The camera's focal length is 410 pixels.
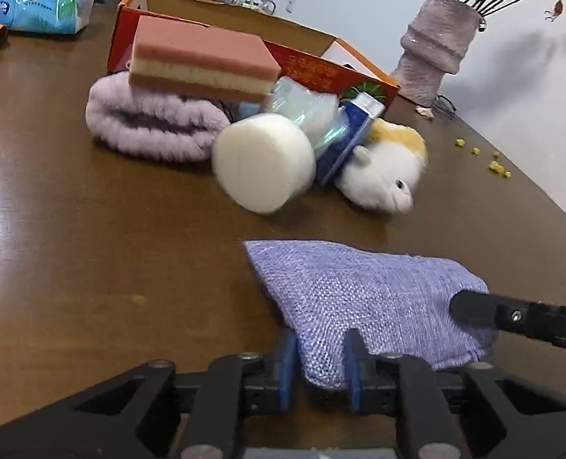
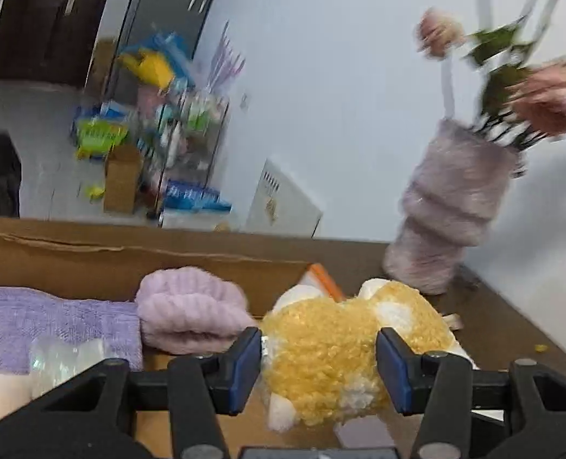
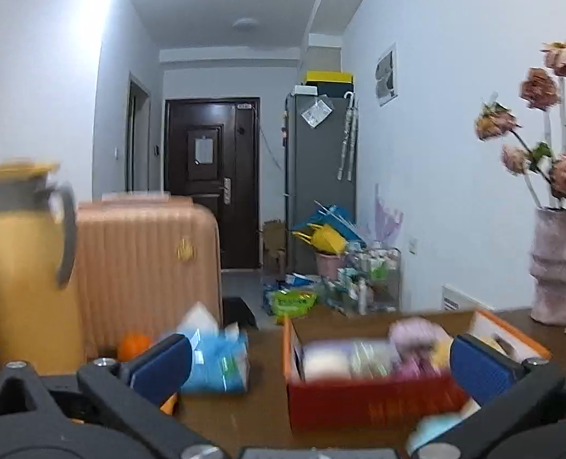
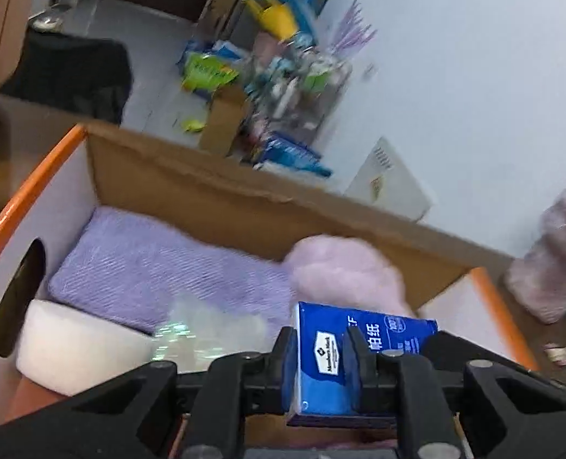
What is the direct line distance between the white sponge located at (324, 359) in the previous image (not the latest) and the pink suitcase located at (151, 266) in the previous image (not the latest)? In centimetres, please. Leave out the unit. 29.8
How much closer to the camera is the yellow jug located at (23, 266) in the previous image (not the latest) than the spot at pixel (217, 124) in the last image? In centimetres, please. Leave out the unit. 148.8
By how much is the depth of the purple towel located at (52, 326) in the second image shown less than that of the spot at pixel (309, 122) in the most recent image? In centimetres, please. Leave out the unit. 168.5
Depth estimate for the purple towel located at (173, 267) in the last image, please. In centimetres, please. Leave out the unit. 22.2
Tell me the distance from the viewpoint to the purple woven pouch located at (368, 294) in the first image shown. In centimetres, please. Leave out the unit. 17.6
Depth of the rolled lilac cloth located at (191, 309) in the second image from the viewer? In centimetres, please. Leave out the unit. 30.1
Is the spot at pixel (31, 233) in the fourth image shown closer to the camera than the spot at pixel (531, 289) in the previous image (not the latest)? yes
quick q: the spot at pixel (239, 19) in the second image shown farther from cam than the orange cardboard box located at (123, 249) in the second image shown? yes
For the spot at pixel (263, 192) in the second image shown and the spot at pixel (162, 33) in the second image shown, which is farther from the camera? spot at pixel (162, 33) in the second image shown
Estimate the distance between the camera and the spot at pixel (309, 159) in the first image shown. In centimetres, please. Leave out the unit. 25.4
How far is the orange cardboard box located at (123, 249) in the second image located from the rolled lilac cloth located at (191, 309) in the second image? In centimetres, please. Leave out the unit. 7.5
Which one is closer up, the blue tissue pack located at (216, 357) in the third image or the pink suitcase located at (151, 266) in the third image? blue tissue pack
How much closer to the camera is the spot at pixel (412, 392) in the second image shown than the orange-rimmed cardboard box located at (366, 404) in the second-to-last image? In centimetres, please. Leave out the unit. 30.7
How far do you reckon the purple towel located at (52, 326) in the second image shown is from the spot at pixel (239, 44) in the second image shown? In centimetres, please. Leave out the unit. 191.1
